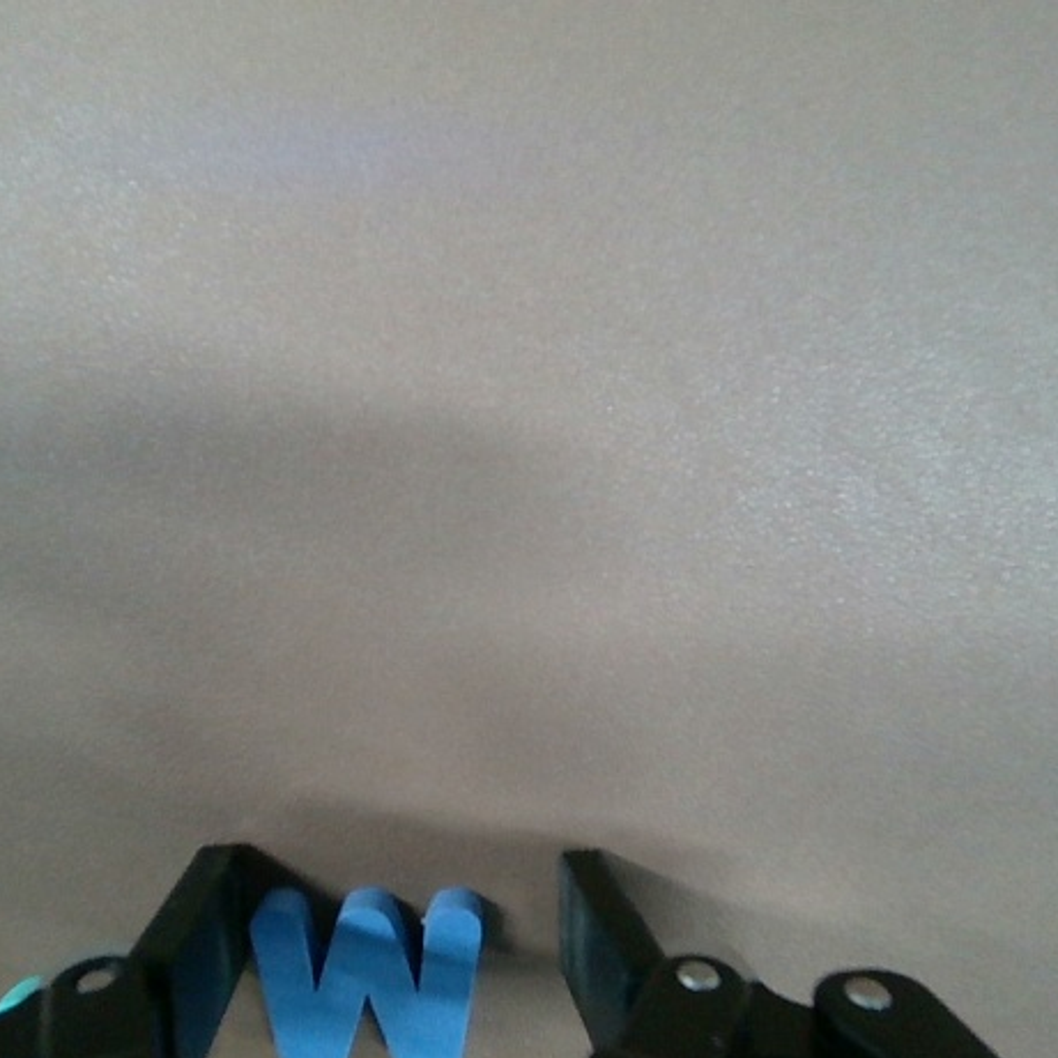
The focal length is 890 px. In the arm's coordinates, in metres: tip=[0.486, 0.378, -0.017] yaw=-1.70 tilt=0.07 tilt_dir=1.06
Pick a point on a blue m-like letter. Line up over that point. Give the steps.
Blue m-like letter: pixel (371, 964)
Going straight down, the gripper lands at: (406, 879)
Offset right in the image ~ -0.004 m
Offset up in the image ~ -0.006 m
Image right, in the arm's axes = (cos(yaw), sin(yaw)) = (cos(-1.70), sin(-1.70)) = (-0.129, -0.992)
Image up, in the arm's axes = (-sin(yaw), cos(yaw)) = (0.992, -0.129)
Move = offset right * image right + offset up * image up = -0.004 * (-0.129, -0.992) + (-0.006) * (0.992, -0.129) = (-0.005, 0.005) m
Target = tip + move = (0.486, 0.378) + (-0.005, 0.005) = (0.481, 0.383) m
Length of the move = sqrt((-0.005)**2 + 0.005**2) = 0.007 m
Already lined up (within 0.02 m)? 0.007 < 0.02, so yes
